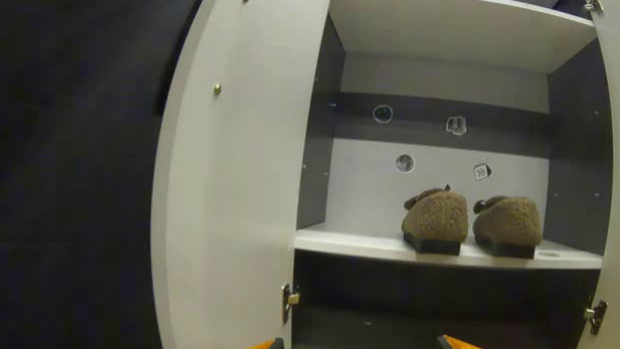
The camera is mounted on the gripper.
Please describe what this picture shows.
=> The picture shows a white cabinet with its door open and two fuzzy brown items with dark bases resting on a shelf inside, with orange-tipped gripper parts visible at the bottom edge.
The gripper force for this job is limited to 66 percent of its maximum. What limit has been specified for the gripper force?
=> The gripper force is limited to 66 percent of its maximum.
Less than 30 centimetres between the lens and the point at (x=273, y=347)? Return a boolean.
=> True
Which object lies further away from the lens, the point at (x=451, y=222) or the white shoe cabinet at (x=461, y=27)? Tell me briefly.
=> That's the white shoe cabinet at (x=461, y=27).
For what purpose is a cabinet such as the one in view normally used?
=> Storing household items
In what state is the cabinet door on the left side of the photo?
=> Open
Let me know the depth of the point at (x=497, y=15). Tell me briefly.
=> The point at (x=497, y=15) sits about 45.4 centimetres away.
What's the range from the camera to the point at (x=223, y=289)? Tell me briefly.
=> 27.4 centimetres, roughly.
